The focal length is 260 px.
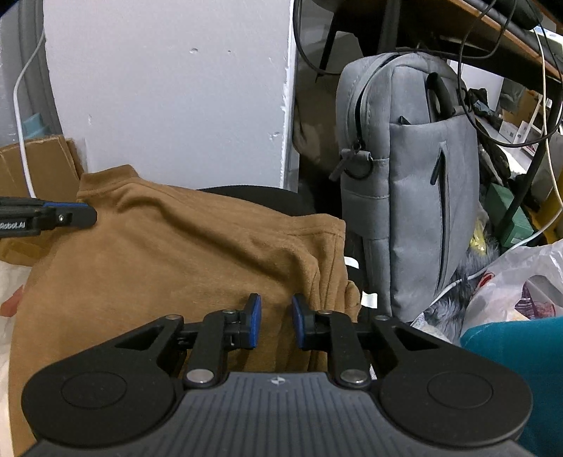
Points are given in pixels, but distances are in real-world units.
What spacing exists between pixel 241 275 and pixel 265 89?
5.15 inches

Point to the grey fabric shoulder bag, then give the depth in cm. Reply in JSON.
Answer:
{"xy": [415, 183], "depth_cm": 20.4}

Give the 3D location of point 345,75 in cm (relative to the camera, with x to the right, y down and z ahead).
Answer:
(5.4, -13.6, 18.1)

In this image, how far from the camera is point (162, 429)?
0.037 meters

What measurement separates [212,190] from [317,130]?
290 millimetres

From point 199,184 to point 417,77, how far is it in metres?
0.228

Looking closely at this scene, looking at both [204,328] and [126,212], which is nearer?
[204,328]

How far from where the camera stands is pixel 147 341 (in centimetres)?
7.4

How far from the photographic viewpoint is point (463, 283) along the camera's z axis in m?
0.351

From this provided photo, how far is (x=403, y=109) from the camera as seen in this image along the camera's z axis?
0.176 metres

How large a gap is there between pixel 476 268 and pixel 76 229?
576 millimetres

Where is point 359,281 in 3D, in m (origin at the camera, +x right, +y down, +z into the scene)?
(0.072, 0.038, 0.228)

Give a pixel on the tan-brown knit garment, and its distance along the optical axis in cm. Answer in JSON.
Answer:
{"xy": [183, 253], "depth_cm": 16.3}

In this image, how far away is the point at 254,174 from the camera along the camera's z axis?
8.55 inches

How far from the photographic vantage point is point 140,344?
0.071m

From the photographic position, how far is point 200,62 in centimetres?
15.0

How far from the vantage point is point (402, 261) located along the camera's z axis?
23.3cm

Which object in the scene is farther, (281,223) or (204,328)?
(281,223)

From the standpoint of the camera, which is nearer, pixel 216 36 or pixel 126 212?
pixel 216 36
